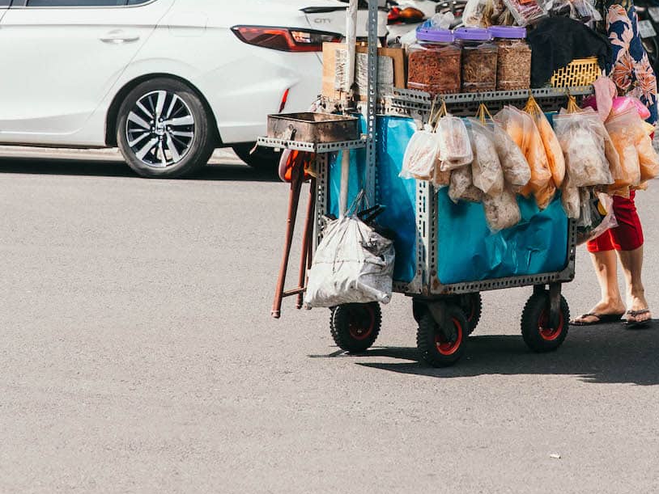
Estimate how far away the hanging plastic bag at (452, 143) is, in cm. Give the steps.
Opposite edges: (449, 114), (455, 169)
True size ≈ 20.7 cm
Apparent size = √((455 - 449)² + (169 - 114)²) = 55 px
Focal length ≈ 3720 px
Distance = focal length · true size / apparent size = 3720 · 20.7 / 55 = 1400.1 cm
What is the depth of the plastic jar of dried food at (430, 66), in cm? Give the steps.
Opposite edges: (434, 31), (434, 94)
True size ≈ 23.9 cm
Apparent size = 94 - 31 = 63 px
Distance = focal length · true size / apparent size = 3720 · 23.9 / 63 = 1411.2 cm
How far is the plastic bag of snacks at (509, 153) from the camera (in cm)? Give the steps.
Opposite edges: (494, 121), (514, 194)
True size ≈ 28.4 cm
Apparent size = √((514 - 494)² + (194 - 121)²) = 76 px
Distance = focal length · true size / apparent size = 3720 · 28.4 / 76 = 1390.1 cm
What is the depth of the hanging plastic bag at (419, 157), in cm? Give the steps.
Opposite edges: (427, 126), (417, 180)
True size ≈ 20.1 cm
Apparent size = √((427 - 417)² + (180 - 126)²) = 55 px
Distance = focal length · true size / apparent size = 3720 · 20.1 / 55 = 1359.5 cm
